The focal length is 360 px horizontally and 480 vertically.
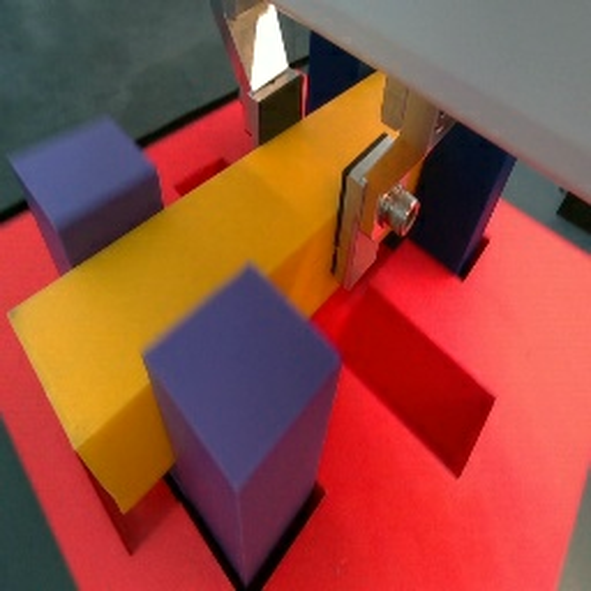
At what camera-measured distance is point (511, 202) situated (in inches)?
11.71

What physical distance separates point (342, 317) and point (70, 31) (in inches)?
10.37

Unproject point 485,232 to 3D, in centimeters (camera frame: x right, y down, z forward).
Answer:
(10.4, -2.6, 18.9)

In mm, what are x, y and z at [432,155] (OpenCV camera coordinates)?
(63, -46, 156)

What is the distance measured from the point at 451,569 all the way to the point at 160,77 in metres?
0.323

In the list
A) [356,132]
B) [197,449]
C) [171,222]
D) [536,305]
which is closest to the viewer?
[197,449]

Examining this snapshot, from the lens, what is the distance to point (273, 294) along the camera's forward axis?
0.079 m

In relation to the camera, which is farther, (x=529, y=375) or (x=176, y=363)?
(x=529, y=375)

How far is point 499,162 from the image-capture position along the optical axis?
138 mm

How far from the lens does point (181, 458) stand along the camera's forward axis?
88 mm

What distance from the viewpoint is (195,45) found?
32.2cm

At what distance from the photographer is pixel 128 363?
82mm

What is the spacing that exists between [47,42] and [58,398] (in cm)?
27.0

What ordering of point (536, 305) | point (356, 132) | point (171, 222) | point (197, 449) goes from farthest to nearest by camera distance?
1. point (536, 305)
2. point (356, 132)
3. point (171, 222)
4. point (197, 449)

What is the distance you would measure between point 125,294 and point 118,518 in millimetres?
54

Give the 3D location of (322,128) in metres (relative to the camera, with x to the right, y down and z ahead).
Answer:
(0.013, -0.050, 0.142)

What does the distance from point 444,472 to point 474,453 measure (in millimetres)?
14

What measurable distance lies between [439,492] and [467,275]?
8.7 cm

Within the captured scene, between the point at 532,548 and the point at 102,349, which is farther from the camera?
the point at 532,548

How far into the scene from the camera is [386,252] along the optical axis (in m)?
0.188

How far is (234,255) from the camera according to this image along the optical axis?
10.3cm

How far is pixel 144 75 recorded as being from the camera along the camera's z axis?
297 mm

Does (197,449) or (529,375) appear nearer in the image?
(197,449)
